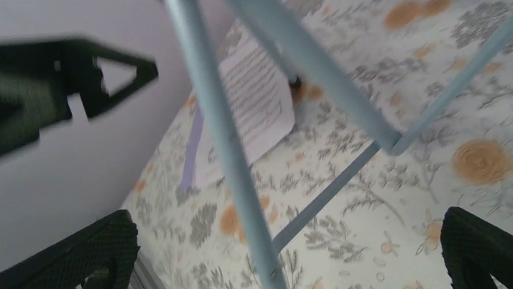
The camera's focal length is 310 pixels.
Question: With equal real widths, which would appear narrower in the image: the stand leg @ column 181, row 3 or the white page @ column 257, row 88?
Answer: the white page

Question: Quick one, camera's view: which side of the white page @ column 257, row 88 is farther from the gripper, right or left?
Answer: left

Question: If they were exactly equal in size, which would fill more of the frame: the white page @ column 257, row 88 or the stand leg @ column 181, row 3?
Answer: the stand leg

